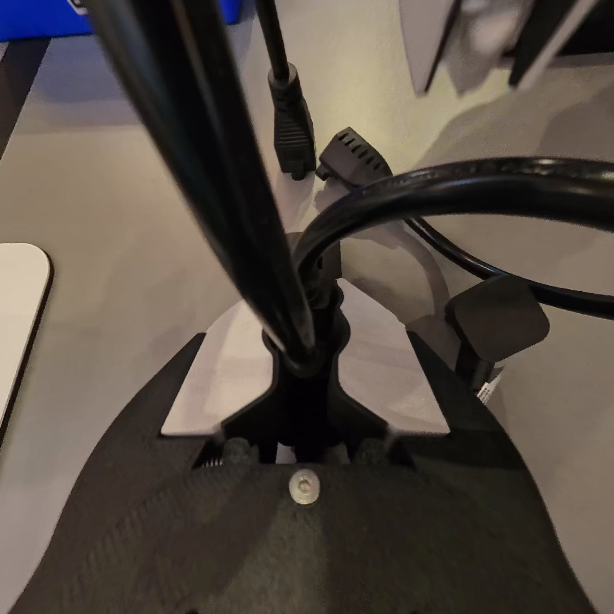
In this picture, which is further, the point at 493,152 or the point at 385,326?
the point at 493,152

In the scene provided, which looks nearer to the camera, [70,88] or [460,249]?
[460,249]

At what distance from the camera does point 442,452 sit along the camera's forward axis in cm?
5.8

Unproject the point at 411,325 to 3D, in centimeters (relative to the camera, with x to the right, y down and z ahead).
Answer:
(6.5, 1.1, 16.0)

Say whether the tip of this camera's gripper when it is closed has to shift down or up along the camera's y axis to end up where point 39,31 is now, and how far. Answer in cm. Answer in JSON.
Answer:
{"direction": "up", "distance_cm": 26.8}

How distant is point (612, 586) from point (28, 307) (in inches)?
14.32

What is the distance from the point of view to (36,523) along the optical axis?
14.5 centimetres

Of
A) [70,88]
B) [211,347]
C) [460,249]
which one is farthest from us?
[70,88]

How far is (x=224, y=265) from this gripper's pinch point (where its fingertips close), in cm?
10.3

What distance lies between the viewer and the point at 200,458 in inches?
2.26

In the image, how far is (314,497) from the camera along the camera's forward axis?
0.159ft

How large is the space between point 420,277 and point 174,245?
0.573ft

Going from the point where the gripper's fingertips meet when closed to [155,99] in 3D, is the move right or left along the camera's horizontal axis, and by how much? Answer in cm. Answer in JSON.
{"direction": "left", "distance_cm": 1.7}

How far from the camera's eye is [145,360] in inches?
6.55

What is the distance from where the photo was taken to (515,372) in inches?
5.82

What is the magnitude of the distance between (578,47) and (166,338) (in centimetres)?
38.3

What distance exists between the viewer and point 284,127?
0.526 feet

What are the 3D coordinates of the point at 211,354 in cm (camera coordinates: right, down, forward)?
(-3.1, 1.5, 8.3)

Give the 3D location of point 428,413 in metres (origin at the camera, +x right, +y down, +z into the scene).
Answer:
(0.031, 0.027, 0.066)

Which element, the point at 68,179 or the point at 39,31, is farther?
the point at 39,31

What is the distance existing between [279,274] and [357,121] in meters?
0.221

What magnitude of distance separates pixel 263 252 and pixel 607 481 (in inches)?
8.12

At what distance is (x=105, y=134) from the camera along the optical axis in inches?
8.83

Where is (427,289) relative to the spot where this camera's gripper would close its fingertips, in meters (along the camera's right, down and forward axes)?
(0.077, 0.000, 0.023)

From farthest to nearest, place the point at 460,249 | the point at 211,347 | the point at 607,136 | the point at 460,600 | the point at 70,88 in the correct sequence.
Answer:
the point at 70,88, the point at 607,136, the point at 460,249, the point at 211,347, the point at 460,600

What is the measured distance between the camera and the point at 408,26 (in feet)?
0.244

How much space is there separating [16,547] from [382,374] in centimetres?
22.5
